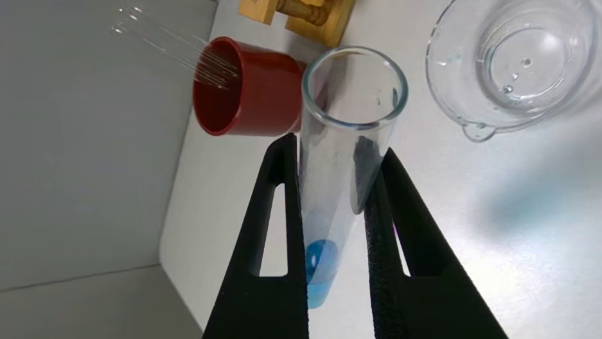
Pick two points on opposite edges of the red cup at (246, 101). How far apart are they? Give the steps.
True size ≈ 7.3 cm
Endpoints: (243, 134), (252, 45)
Apparent size = sqrt((252 - 243)^2 + (134 - 45)^2) = 89 px
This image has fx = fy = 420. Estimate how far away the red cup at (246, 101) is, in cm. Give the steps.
Distance from the camera = focal length * true size / apparent size = 420 * 7.3 / 89 = 34.4 cm
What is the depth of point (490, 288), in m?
0.268
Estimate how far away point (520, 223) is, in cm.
25.5
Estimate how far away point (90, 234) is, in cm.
56.7
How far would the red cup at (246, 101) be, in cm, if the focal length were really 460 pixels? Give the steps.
Distance from the camera = focal length * true size / apparent size = 460 * 7.3 / 89 = 37.7 cm
